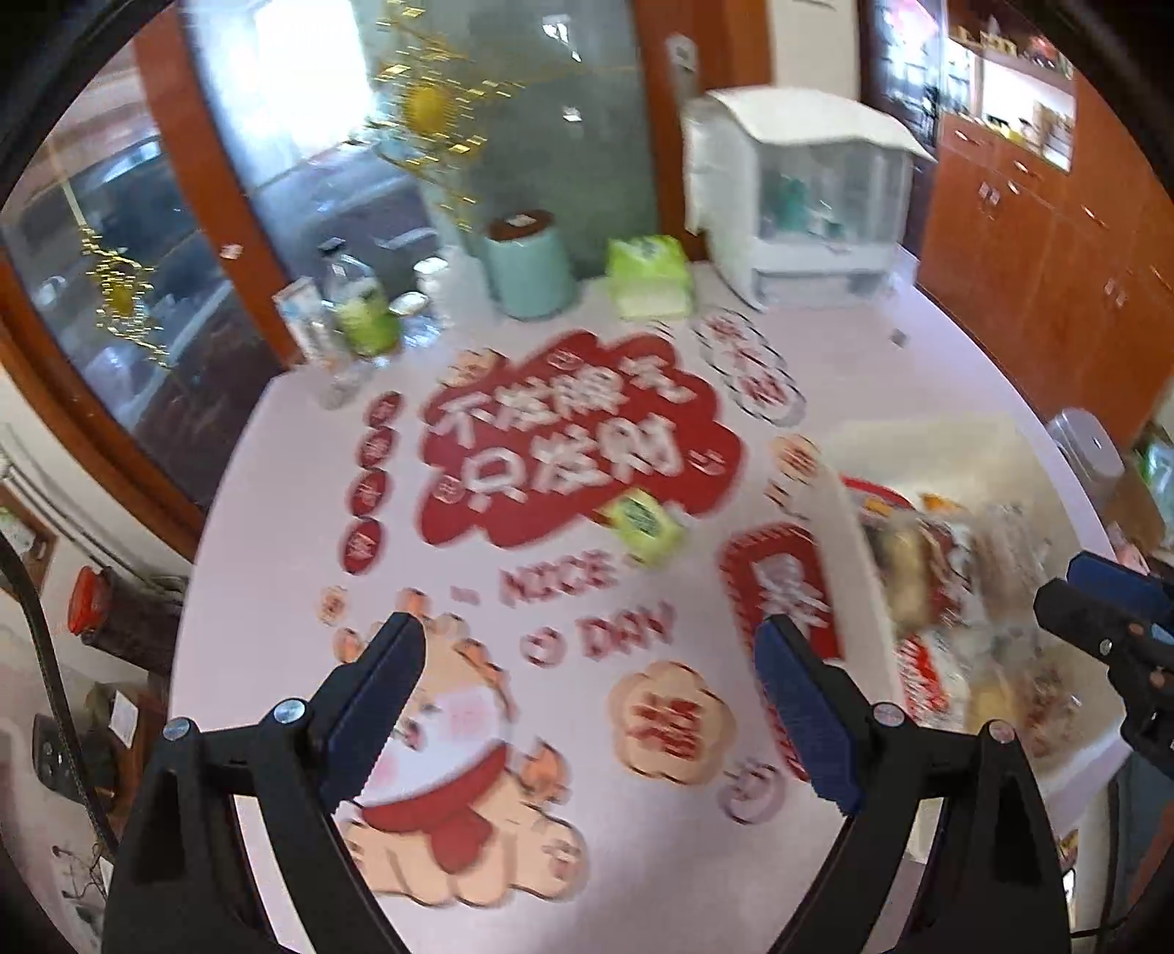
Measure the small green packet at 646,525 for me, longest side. 6.4 cm
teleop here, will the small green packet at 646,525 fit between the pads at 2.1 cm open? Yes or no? no
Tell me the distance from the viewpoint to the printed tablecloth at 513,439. 46.5 cm
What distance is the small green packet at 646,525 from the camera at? 36.5 cm
